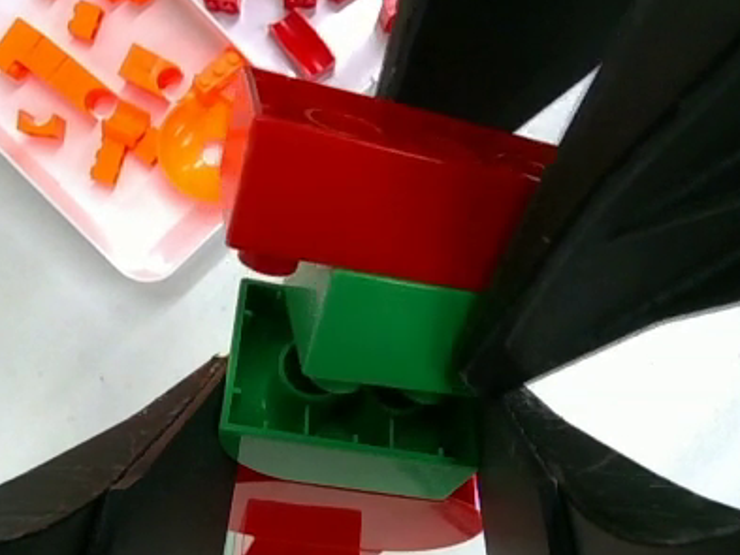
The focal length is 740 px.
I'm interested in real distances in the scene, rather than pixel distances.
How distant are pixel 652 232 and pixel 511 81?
0.051 m

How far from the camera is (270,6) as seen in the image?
1.135 ft

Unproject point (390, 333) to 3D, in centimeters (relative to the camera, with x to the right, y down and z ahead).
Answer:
(0.3, 0.9, 11.4)

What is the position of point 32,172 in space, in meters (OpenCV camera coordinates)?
(-0.145, -0.045, 0.318)

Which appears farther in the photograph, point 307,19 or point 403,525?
point 307,19

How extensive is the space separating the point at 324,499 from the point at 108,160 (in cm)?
23.4

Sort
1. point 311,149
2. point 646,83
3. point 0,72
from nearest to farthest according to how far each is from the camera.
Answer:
point 646,83
point 311,149
point 0,72

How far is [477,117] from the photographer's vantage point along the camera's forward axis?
137 mm

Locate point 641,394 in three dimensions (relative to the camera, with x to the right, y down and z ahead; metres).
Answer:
(0.138, 0.060, 0.372)

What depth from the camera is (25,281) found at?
0.342m

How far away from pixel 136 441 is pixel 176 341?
257 millimetres

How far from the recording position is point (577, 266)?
95 millimetres

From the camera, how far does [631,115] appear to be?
0.262 feet

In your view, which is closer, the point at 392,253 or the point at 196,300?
the point at 392,253

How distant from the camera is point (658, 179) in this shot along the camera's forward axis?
0.085 m

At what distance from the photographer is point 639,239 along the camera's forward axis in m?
0.095

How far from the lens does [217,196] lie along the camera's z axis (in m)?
0.330

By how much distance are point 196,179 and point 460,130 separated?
22.7 centimetres

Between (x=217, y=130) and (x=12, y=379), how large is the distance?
0.491 ft

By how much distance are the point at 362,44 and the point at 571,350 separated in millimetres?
271

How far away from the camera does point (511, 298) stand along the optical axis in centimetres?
10.1

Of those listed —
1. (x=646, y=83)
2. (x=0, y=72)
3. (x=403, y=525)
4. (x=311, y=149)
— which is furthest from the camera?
(x=0, y=72)

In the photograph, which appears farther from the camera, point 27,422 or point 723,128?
point 27,422
